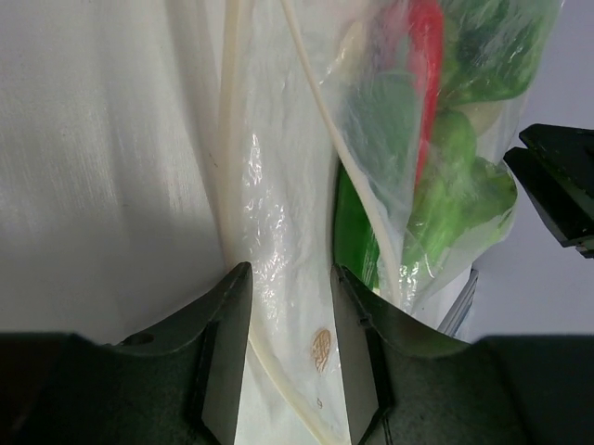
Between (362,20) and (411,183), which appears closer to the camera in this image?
(362,20)

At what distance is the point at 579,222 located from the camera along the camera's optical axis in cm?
26.5

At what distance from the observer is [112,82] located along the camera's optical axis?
0.094 metres

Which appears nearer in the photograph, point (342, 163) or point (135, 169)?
point (135, 169)

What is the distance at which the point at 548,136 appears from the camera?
0.237 meters

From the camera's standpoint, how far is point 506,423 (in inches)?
1.29

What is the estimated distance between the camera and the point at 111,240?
0.343 ft

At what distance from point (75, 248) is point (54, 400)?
0.076 m

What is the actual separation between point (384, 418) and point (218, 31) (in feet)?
0.386

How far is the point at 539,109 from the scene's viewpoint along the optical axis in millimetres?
552

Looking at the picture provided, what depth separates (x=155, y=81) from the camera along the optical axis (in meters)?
0.103

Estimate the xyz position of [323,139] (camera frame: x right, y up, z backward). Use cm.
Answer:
(1.2, 4.3, -17.9)

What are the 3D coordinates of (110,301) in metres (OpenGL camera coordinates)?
(-0.057, -0.023, -0.109)

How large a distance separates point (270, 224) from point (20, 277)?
0.093 metres

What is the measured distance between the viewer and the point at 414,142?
20.8cm

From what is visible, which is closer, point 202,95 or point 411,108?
point 202,95

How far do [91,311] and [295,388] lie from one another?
14.0cm
